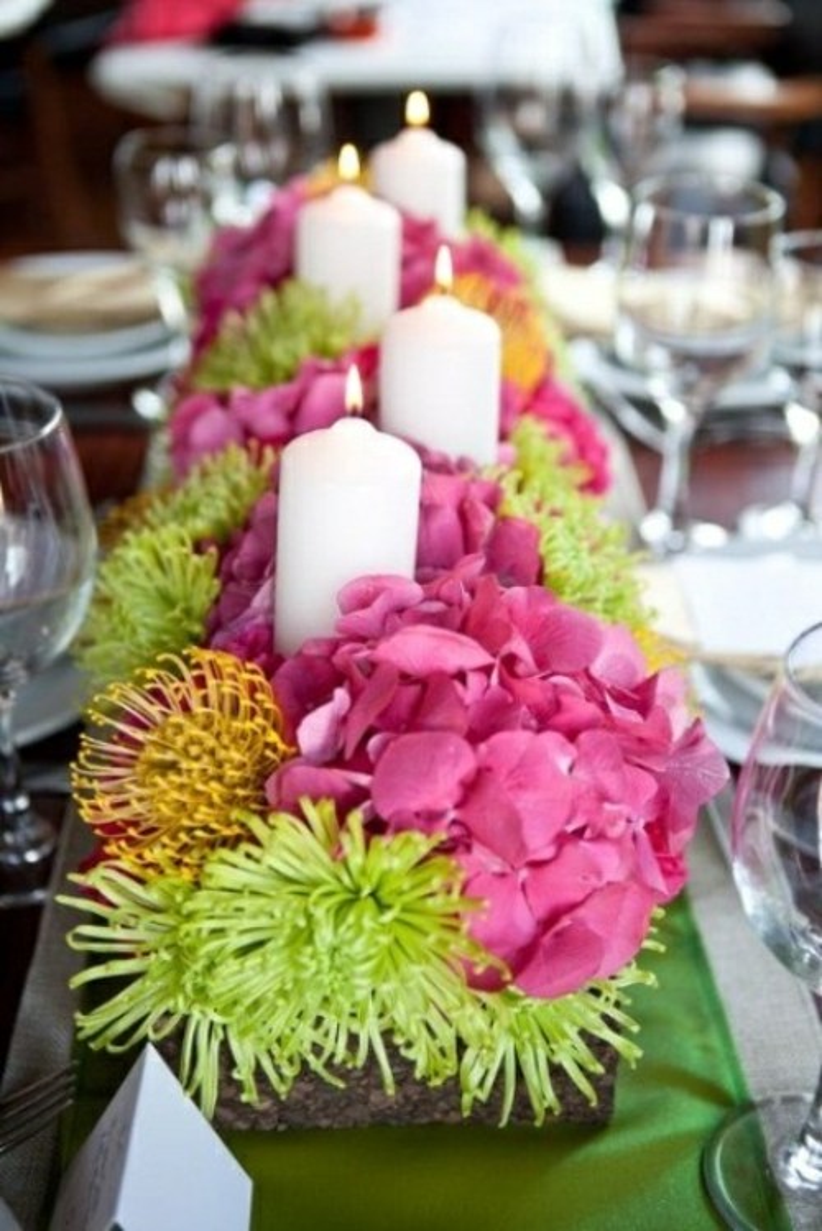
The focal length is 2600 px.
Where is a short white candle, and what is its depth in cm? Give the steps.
Location: (341, 521)
Edge pixels: (288, 653), (375, 429)
Size in pixels = √((375 − 288)² + (653 − 429)²) = 240 px
Real size ≈ 8.4 cm
Depth = focal length × real size ÷ size in pixels = 2600 × 8.4 ÷ 240 = 91.0 cm
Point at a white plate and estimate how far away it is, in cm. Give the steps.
Location: (48, 702)
Edge pixels: (17, 743), (76, 668)
Size in pixels = √((76 − 17)² + (743 − 668)²) = 95 px
Real size ≈ 4.2 cm
Depth = focal length × real size ÷ size in pixels = 2600 × 4.2 ÷ 95 = 114.9 cm
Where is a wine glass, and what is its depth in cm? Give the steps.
Location: (694, 313)
Edge pixels: (664, 553), (711, 175)
Size in pixels = √((711 − 664)² + (553 − 175)²) = 381 px
Real size ≈ 19.0 cm
Depth = focal length × real size ÷ size in pixels = 2600 × 19.0 ÷ 381 = 129.7 cm
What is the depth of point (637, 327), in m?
1.302
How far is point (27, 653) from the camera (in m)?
1.023
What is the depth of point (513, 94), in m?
1.700
